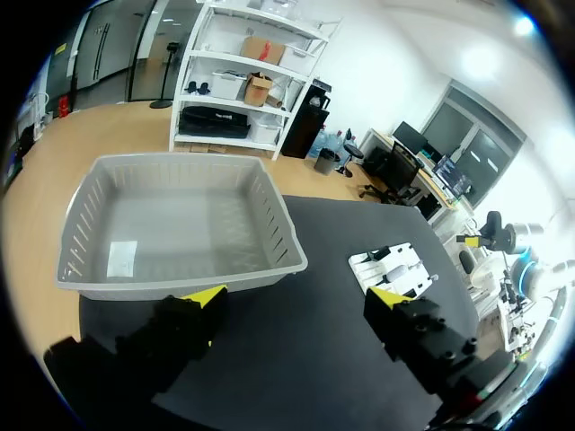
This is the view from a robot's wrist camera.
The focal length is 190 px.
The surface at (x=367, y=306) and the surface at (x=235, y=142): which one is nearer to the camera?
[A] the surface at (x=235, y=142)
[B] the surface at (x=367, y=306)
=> [B]
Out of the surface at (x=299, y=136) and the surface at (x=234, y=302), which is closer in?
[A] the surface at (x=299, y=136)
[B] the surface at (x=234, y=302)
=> [B]
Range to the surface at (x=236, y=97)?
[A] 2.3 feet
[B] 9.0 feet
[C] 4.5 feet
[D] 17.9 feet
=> [C]
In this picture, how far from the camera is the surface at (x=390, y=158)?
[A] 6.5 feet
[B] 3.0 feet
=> [A]
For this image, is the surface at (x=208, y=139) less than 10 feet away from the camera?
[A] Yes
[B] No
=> [A]
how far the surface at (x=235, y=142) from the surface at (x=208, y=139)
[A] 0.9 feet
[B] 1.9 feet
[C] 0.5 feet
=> [A]
